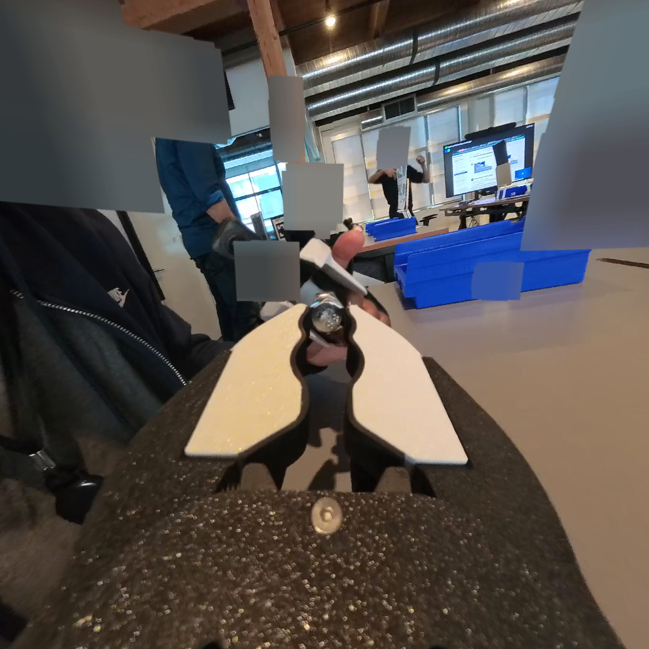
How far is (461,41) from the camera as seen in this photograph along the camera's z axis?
3.676m

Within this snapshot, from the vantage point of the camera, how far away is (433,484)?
5.9 centimetres

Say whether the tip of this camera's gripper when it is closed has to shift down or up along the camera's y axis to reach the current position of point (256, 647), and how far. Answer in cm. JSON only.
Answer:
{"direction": "down", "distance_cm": 5.2}

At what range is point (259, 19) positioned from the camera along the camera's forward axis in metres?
2.330

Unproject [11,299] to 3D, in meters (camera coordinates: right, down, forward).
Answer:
(-0.218, -0.018, 0.189)

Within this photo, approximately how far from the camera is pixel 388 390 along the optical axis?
3.20 inches

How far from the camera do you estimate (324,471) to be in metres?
0.217

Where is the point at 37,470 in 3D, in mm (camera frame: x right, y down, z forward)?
(-192, 97, 182)

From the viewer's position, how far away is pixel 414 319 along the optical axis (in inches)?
18.30

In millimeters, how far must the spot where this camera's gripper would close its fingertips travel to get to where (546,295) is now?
455

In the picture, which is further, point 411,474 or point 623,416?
point 623,416

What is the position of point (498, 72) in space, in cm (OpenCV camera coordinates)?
(313.1, -452.2, 489.3)

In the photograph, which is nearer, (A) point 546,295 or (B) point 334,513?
(B) point 334,513

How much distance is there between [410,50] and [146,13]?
315.3 cm

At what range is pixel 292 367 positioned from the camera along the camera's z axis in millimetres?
89

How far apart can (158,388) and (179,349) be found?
0.112 meters

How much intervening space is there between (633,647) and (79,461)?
32.0 cm

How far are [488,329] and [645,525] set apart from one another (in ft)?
0.846

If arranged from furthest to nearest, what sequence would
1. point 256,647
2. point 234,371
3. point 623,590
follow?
point 623,590 → point 234,371 → point 256,647

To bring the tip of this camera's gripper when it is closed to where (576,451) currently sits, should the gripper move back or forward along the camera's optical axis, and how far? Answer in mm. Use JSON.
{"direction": "forward", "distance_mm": 41}

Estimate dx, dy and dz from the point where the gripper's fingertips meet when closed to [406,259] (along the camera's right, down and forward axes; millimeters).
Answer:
(195, -148, 507)

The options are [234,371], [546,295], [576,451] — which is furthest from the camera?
[546,295]

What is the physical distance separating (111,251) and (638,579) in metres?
0.460

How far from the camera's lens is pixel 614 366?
0.253m

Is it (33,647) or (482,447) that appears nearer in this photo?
(33,647)

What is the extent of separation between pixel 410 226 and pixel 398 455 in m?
1.957

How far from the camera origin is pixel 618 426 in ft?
0.642
